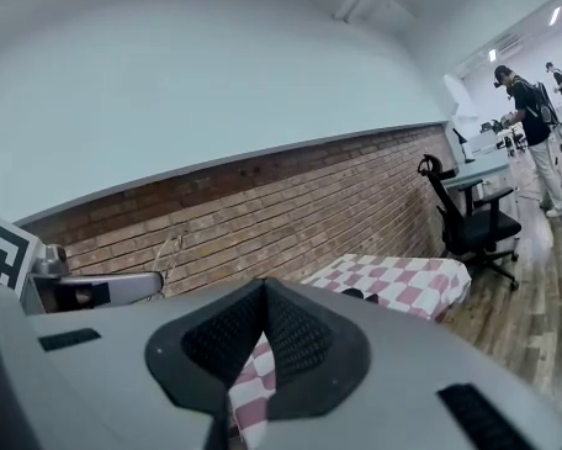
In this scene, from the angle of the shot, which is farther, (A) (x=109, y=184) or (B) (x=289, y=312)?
(A) (x=109, y=184)

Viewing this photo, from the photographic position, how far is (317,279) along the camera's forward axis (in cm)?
92.3

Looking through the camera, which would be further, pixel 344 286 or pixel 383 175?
pixel 383 175

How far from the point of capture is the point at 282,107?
0.839m

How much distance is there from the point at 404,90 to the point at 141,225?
2502 mm

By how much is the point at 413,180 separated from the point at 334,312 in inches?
75.04

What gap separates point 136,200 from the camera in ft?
2.238

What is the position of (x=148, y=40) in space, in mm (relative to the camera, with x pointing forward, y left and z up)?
(545, 711, 951)

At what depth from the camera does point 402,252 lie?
1.336 m

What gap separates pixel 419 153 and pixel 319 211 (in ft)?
4.977

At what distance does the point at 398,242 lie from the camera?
1322mm

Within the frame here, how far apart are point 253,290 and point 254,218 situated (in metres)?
0.803

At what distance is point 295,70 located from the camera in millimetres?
893

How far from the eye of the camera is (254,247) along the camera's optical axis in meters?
0.887

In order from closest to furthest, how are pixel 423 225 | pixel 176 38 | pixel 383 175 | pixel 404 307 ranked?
pixel 404 307 → pixel 176 38 → pixel 383 175 → pixel 423 225

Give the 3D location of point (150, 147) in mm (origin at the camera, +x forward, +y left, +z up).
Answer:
(599, 520, 292)

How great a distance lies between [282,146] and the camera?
841mm
